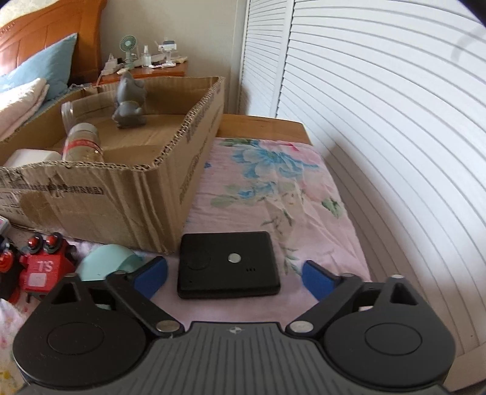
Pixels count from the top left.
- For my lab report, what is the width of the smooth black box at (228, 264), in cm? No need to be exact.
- 7 centimeters
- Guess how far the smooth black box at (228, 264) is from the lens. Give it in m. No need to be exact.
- 0.15 meters
